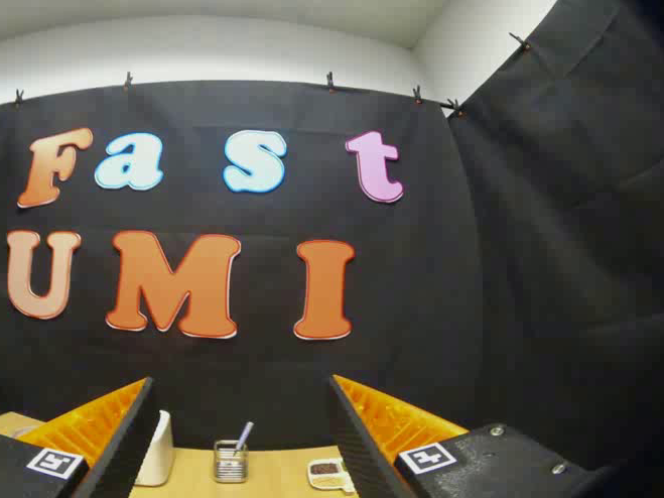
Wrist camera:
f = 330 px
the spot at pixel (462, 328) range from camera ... 90 cm
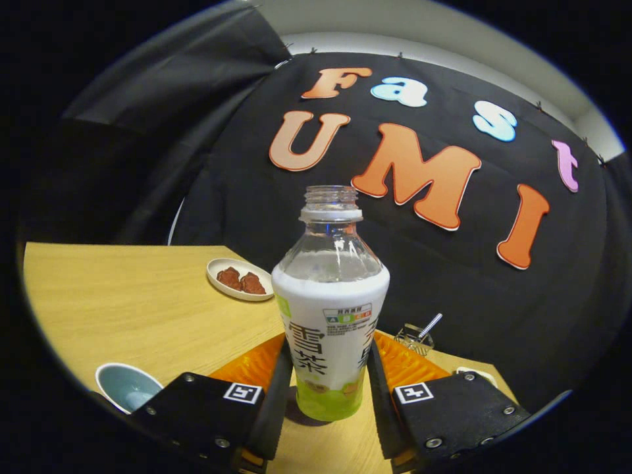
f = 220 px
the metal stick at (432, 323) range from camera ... 38 cm
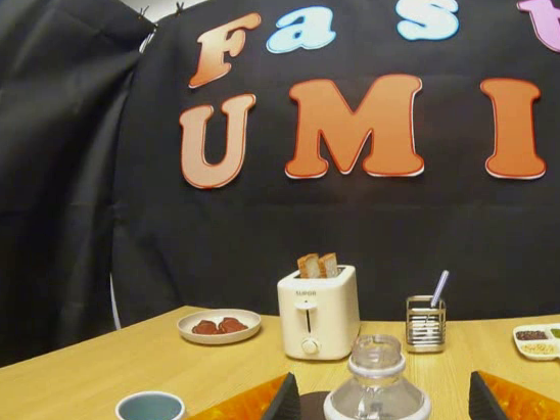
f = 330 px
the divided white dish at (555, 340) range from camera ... 36 cm
